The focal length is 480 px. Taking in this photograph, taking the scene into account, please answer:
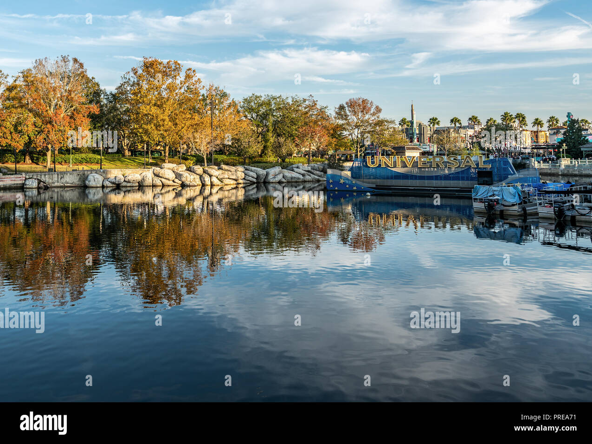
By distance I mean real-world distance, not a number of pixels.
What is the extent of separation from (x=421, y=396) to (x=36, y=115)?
81444 mm

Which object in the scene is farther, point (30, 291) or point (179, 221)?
point (179, 221)

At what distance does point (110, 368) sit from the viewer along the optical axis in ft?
33.7

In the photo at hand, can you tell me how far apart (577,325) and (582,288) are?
4448 millimetres

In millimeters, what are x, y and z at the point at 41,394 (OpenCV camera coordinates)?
(-4871, 3298, 9188)

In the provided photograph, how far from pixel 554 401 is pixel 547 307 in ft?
20.2

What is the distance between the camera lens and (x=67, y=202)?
1906 inches

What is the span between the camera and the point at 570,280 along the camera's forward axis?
17.4 m

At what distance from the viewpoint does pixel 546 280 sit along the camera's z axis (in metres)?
17.5

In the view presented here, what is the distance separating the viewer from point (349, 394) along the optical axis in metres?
9.15

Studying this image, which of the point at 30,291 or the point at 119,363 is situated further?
the point at 30,291

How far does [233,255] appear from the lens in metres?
22.3

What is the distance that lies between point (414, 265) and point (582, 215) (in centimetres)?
1996

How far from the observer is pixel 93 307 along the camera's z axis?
47.5 ft

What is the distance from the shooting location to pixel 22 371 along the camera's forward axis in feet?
33.4

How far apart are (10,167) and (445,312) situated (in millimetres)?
80564

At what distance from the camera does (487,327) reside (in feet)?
41.2

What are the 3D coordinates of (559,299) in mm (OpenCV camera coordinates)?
(8256, 2445, 14999)

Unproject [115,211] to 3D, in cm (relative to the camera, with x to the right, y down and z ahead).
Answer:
(-1487, -84, 3963)

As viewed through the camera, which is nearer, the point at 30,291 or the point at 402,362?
the point at 402,362

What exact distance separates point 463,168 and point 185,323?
54924mm
